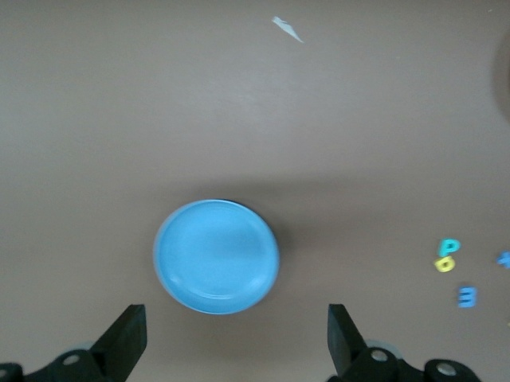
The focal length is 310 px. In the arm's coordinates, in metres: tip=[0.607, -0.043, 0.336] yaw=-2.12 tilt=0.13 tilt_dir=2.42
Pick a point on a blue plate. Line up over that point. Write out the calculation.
Blue plate: at (217, 256)
Where the gripper would land: (255, 186)
Offset right in the picture ≈ -0.066 m
Offset up in the picture ≈ -0.115 m
Picture right, in the arm's axes = (cos(yaw), sin(yaw)) = (cos(-2.12), sin(-2.12)) = (-0.522, -0.853)
Picture up, in the arm's axes = (-sin(yaw), cos(yaw)) = (0.853, -0.522)
Move = offset right × picture right + offset up × picture up = -0.066 × (-0.522, -0.853) + (-0.115) × (0.853, -0.522) = (-0.064, 0.116) m
New position = tip + move = (0.607, -0.043) + (-0.064, 0.116) = (0.543, 0.073) m
Length of the move = √((-0.064)² + 0.116²) = 0.132 m
Already lined up (within 0.02 m)? 0.132 ≥ 0.02, so no
